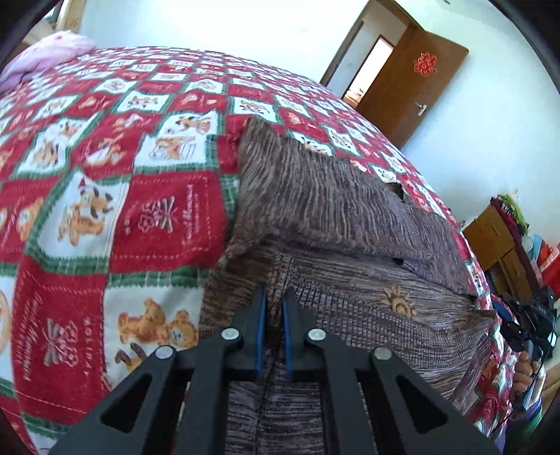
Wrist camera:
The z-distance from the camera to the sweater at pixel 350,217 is 8.3 inches.
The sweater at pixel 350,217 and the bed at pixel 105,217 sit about 8.7 inches from each other.
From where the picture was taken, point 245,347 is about 2.8 inches away.
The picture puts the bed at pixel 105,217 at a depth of 4.7 inches.
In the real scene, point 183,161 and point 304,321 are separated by 6.9 inches, point to point.
